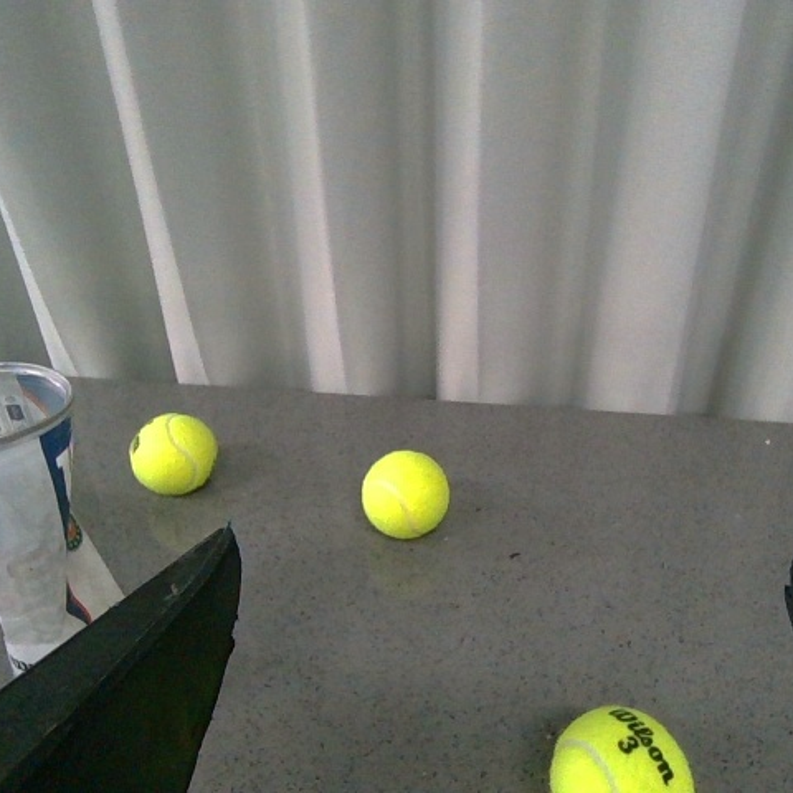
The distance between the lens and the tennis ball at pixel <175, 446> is 54.0cm.
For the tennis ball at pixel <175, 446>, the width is 6.8cm.
